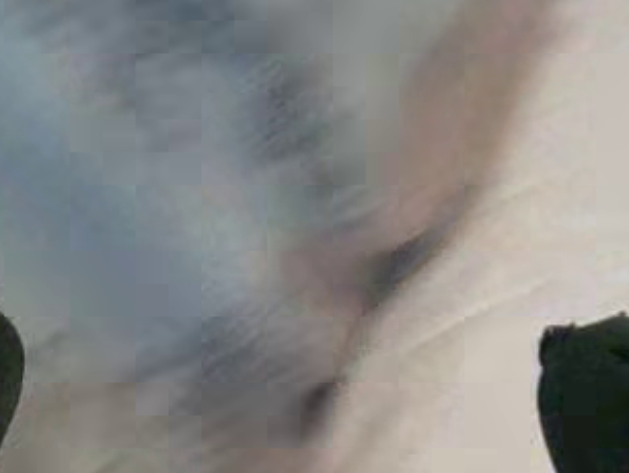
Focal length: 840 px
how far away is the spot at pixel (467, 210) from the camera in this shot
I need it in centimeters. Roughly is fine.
Around 54 cm
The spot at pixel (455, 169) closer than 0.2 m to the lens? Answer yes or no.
No
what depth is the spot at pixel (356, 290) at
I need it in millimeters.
Around 419 mm
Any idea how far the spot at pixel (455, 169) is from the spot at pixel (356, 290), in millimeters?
Around 164 mm
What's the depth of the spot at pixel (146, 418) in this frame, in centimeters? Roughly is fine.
Around 22 cm
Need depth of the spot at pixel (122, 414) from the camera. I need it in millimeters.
Around 211 mm
